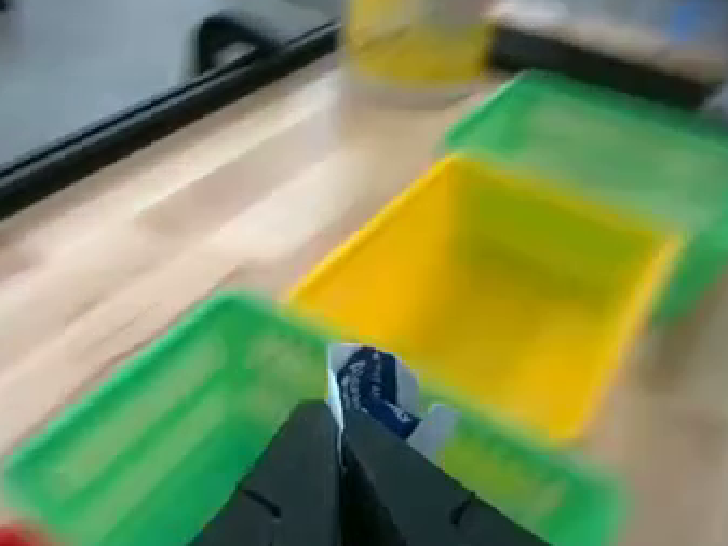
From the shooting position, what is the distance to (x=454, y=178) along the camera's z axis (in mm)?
364

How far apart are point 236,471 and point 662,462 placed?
6.84 inches

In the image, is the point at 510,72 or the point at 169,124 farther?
the point at 510,72

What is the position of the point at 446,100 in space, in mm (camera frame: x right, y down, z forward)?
(59, -127, 539)

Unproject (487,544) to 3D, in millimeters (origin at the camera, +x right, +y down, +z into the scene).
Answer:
(11, 25, 65)

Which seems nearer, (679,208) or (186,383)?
(186,383)

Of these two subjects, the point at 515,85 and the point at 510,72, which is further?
the point at 510,72

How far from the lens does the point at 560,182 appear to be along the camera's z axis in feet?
1.51

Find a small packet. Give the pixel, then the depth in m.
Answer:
(376, 389), 0.123 m

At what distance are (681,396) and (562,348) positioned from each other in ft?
0.18

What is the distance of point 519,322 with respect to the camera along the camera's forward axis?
355 millimetres

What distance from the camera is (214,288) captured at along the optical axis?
0.35 metres

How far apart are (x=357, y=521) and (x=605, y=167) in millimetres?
399

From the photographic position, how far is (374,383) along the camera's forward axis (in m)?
0.12

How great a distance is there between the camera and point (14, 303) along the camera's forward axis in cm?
32.1

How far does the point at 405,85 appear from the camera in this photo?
1.726 feet

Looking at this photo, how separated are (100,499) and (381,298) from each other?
6.11 inches

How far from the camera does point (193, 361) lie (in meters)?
0.25
